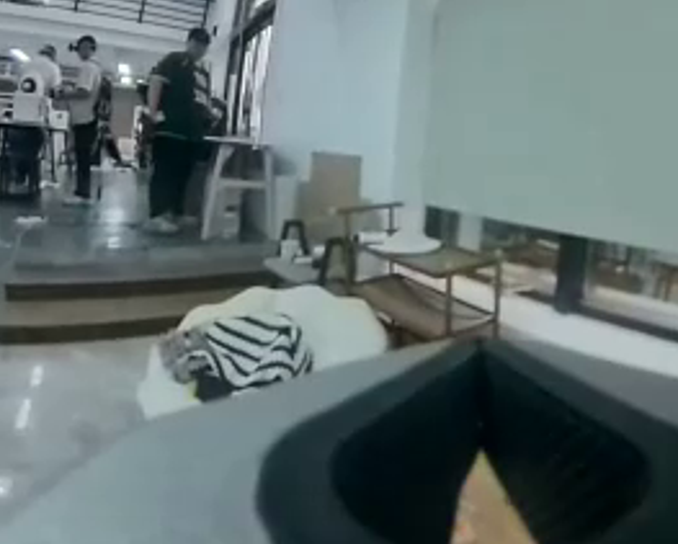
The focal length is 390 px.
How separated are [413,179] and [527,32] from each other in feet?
3.163

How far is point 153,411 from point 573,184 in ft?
5.297

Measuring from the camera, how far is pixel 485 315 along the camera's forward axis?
1332 millimetres

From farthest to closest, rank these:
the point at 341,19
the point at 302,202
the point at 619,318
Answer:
the point at 302,202
the point at 341,19
the point at 619,318

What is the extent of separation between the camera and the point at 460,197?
71.04 inches

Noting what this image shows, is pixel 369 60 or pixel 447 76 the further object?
pixel 369 60

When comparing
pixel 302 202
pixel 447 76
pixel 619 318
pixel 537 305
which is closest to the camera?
pixel 619 318

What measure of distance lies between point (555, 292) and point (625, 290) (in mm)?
389

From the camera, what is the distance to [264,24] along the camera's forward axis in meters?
4.096

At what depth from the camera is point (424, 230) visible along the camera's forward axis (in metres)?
2.162

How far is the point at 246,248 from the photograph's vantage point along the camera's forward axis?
2809 mm

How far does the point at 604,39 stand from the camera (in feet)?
3.277

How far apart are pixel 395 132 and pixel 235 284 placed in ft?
4.291

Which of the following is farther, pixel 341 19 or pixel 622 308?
pixel 341 19

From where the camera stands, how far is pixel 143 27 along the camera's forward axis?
14.033 ft

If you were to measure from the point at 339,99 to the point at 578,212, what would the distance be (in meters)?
1.662

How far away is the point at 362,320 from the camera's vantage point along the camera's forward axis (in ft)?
4.817

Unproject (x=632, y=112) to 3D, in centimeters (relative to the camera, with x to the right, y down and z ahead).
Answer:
(98.5, -49.7, 98.9)

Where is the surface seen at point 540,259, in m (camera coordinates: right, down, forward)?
(1.102, -0.025, 2.013)

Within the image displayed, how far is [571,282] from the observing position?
56.26 inches

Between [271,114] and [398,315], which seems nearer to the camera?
[398,315]

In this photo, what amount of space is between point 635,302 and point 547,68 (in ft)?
3.520

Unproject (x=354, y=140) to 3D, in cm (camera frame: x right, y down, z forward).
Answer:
(6.9, -75.8, 222.2)
